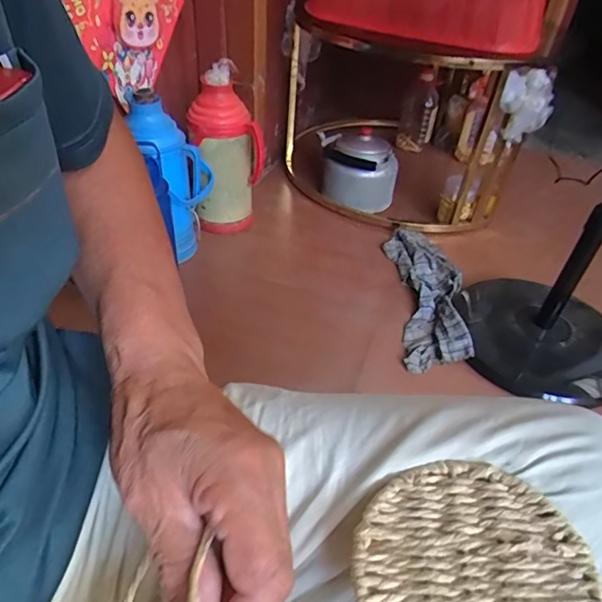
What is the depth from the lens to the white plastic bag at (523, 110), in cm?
120.1
